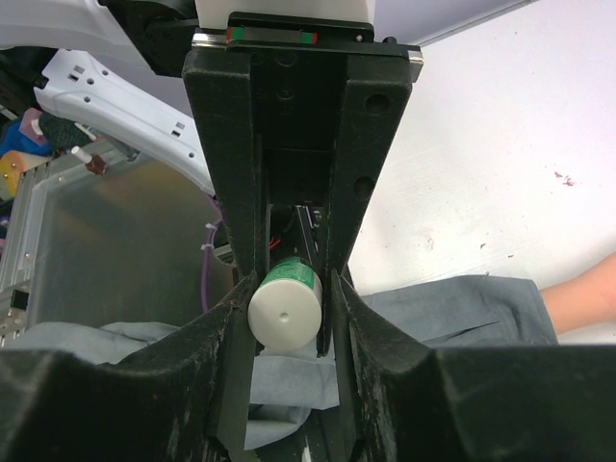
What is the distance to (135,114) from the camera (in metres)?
0.38

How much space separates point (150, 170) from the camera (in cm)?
68.1

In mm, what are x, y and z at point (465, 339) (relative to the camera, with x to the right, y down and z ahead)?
(152, 104, 369)

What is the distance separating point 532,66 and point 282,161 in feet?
1.76

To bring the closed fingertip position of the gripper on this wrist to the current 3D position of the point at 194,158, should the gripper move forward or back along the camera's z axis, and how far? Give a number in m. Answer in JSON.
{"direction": "forward", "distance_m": 0.252}

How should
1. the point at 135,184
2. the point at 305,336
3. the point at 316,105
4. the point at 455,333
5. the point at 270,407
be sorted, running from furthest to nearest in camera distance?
the point at 135,184, the point at 270,407, the point at 455,333, the point at 316,105, the point at 305,336

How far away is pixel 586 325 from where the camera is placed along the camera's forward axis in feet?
1.17

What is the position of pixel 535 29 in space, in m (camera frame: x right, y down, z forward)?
(0.338, -0.306, 0.561)

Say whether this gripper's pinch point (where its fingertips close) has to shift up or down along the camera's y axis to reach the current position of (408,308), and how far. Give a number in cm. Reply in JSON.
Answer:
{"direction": "down", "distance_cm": 6.3}

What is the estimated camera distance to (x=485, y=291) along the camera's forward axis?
0.39 metres

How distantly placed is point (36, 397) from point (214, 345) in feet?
0.17

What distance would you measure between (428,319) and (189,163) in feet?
0.99

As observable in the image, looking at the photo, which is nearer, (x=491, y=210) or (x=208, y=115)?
(x=208, y=115)

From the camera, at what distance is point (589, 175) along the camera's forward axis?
1.462 feet

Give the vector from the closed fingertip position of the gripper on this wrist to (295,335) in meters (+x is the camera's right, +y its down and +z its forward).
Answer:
(0.001, 0.012, -0.031)

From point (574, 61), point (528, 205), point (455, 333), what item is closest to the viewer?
point (455, 333)

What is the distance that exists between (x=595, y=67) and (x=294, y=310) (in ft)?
1.97

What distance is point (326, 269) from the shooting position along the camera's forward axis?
156 millimetres

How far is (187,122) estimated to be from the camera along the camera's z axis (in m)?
0.40

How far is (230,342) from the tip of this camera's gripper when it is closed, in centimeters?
4.8

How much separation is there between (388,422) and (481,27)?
695 mm

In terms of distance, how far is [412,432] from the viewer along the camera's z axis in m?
0.06

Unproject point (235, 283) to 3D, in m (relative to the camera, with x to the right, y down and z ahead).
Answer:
(-0.105, 0.070, 0.526)

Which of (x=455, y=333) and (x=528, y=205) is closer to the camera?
(x=455, y=333)

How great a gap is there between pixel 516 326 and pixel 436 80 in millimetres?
391

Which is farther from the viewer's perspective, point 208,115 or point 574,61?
point 574,61

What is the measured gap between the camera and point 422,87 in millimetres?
579
